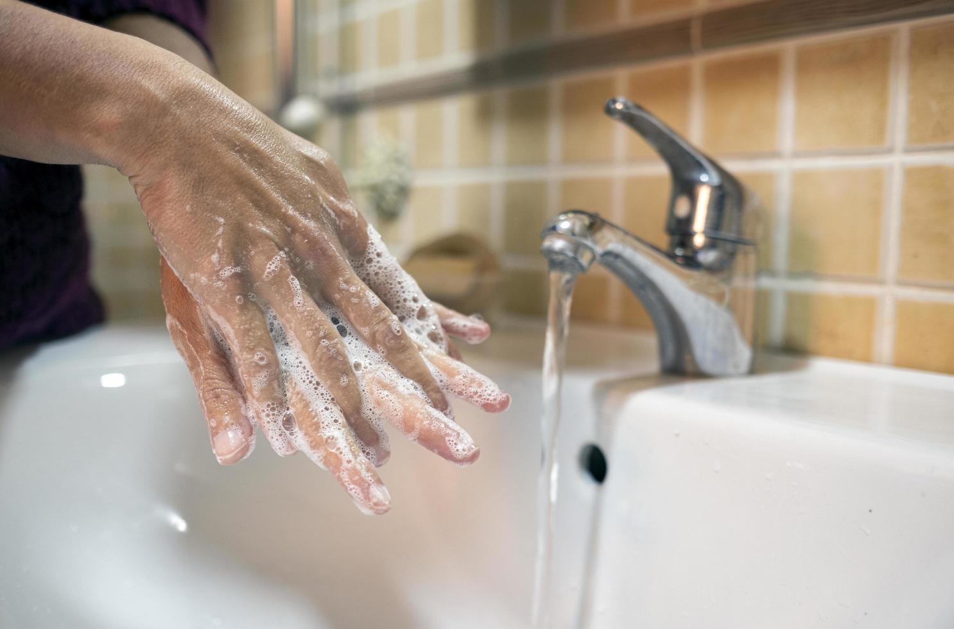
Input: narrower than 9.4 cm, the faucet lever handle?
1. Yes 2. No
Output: 1. Yes
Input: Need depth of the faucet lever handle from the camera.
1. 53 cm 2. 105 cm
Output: 1. 53 cm
